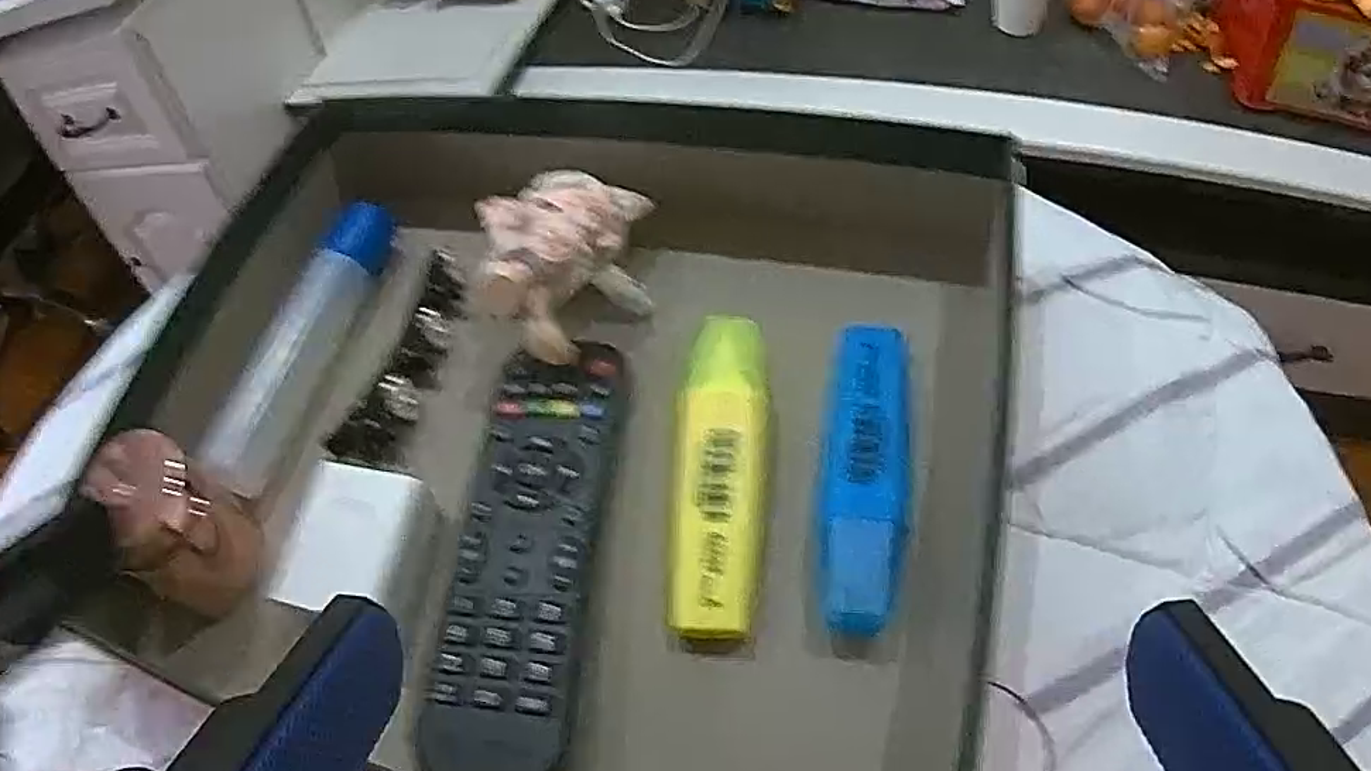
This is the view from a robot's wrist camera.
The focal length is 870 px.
**Question:** Consider two statements: the black remote is to the right of the yellow highlighter seen at 722,462, and the black remote is to the left of the yellow highlighter seen at 722,462. Which statement holds, the second claim or the first claim?
Options: the first claim | the second claim
**Answer:** the second claim

**Question:** If the photo is rotated 90 degrees clockwise, which ends up farther right: the black remote or the blue highlighter seen at 863,437?
Options: the black remote | the blue highlighter
**Answer:** the blue highlighter

**Question:** A vertical line sweeps across the photo from right to left. Which does it reach last, the black remote or the blue highlighter seen at 863,437?
Options: the black remote | the blue highlighter
**Answer:** the black remote

**Question:** If the photo is revealed on screen with an upward wipe, which of the black remote or the blue highlighter seen at 863,437 shows up first?
Options: the black remote | the blue highlighter
**Answer:** the black remote

